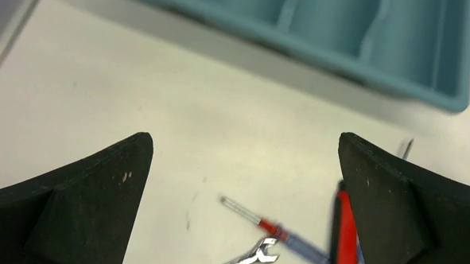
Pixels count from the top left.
In the image, the sideways direction toward the blue-handled screwdriver located at (294,242) for the gripper is right.
From the silver wrench located at (258,254), the spot where the blue-handled screwdriver located at (294,242) is lies, in the camera's frame, 4.3 cm right, 1.2 cm up and 0.5 cm forward.
